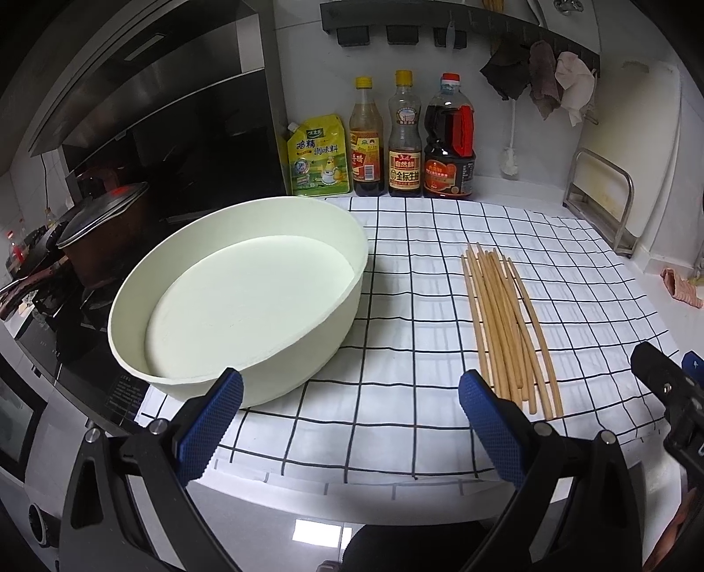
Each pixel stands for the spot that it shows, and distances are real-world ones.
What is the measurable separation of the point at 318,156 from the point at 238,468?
550 mm

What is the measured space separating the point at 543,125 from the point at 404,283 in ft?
1.690

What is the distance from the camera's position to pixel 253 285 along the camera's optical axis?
29.8cm

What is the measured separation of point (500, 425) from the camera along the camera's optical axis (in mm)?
70

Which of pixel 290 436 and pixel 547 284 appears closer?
pixel 290 436

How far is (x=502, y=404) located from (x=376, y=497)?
0.410ft

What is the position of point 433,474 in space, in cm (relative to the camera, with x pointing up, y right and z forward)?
(-12.6, 5.8, 15.3)

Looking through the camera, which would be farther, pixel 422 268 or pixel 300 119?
pixel 300 119

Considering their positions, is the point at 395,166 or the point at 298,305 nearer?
the point at 298,305

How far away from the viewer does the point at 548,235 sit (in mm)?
375

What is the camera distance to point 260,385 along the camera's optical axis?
16.9 centimetres

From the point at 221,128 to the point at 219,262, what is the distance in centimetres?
31.6

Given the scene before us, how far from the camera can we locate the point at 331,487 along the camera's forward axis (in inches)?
5.99

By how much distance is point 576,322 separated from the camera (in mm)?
243

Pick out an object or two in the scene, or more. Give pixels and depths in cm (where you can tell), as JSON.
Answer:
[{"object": "round white tray", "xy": [247, 374]}, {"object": "checked cloth", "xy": [418, 352], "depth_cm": 24.3}, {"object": "yellow seasoning pouch", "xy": [319, 154], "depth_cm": 50.9}, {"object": "lidded pot", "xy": [101, 229]}]

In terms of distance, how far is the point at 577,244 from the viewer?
0.351 meters

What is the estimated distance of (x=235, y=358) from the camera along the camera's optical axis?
0.224 metres

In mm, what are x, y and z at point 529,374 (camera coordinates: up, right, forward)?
(-73, 166, 204)
